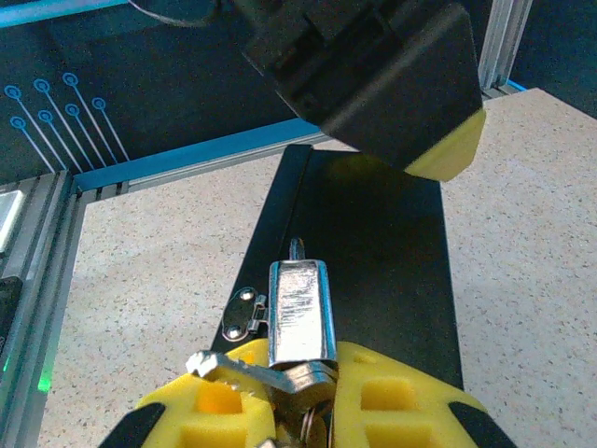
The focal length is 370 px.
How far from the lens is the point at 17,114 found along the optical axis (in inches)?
19.39

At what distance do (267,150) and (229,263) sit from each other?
0.772 feet

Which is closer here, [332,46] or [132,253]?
[332,46]

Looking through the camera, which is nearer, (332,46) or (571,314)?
(332,46)

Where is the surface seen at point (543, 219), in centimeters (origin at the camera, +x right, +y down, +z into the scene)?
(25.9, -0.8, 38.5)

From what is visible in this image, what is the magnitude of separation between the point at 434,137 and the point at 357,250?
57 millimetres

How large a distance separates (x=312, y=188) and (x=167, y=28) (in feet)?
1.35

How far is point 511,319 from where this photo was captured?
0.31 m

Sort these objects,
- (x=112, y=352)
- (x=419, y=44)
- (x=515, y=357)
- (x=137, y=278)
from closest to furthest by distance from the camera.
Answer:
(x=419, y=44) → (x=515, y=357) → (x=112, y=352) → (x=137, y=278)

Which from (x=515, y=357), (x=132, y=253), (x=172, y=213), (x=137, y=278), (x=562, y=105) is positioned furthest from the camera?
(x=562, y=105)

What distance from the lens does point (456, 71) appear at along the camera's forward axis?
12.4 cm

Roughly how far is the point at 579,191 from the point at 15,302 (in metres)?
0.63

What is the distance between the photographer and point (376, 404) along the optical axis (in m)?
0.07

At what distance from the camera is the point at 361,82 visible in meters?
0.13

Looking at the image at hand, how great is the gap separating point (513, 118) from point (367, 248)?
48.7 cm

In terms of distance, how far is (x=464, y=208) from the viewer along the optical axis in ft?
1.34

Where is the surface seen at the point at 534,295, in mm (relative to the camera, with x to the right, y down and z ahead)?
(210, 61, 324)

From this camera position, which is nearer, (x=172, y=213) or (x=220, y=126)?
(x=172, y=213)

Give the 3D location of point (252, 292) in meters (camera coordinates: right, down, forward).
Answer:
(-0.019, 0.025, 0.143)

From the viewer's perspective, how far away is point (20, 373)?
340 millimetres

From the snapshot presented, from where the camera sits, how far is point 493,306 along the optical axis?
322mm

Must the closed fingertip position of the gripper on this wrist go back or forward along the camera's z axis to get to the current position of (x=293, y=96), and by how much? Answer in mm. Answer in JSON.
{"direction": "forward", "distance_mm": 35}

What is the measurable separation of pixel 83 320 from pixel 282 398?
0.36 meters

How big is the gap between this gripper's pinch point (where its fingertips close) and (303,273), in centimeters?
2.3

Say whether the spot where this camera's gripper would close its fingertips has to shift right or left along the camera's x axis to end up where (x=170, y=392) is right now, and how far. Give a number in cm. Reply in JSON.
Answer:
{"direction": "left", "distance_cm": 2.5}

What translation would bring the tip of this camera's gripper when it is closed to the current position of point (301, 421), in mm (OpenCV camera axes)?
(-1, 7, -16)

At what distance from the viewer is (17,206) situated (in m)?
0.51
